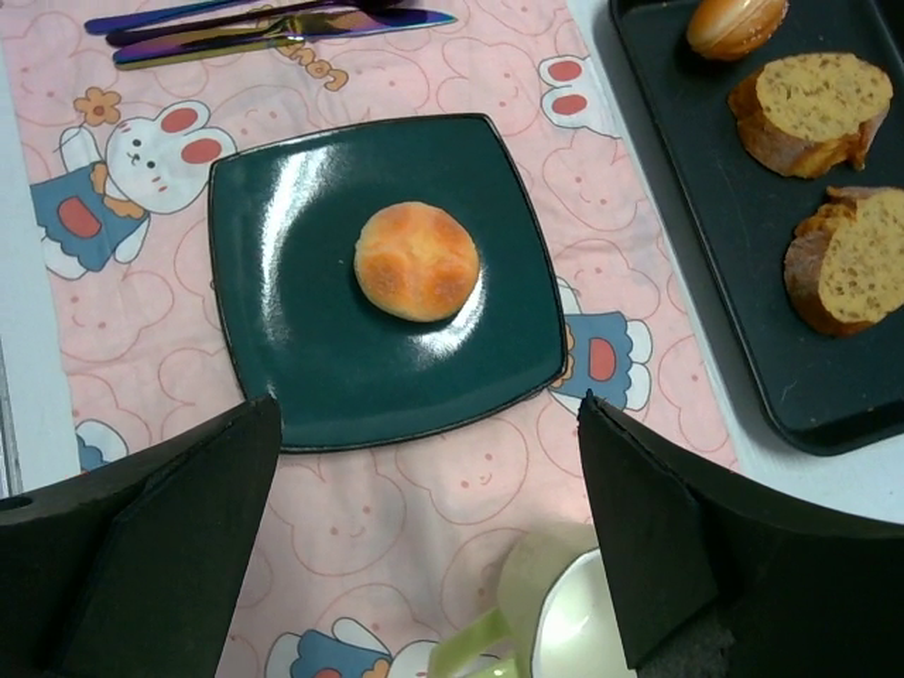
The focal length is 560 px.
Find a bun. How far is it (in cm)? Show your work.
Location: (417, 260)
Opposite edges: (356, 242), (477, 282)
Span in pixels = √((477 - 356)² + (282 - 242)²) = 127 px
Physical span ≈ 6.8 cm
Depth = focal length · physical span / span in pixels = 560 · 6.8 / 127 = 30.0 cm
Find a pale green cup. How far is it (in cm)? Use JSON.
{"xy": [565, 620], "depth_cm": 29.7}
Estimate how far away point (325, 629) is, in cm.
29.0
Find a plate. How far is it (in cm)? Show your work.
Location: (254, 283)
Opposite edges: (221, 323), (544, 239)
Span in pixels = √((544 - 221)² + (323 - 239)²) = 334 px
Physical span ≈ 18.8 cm
Depth = focal length · physical span / span in pixels = 560 · 18.8 / 334 = 31.5 cm
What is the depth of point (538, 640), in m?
0.20
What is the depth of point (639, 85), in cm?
35.5
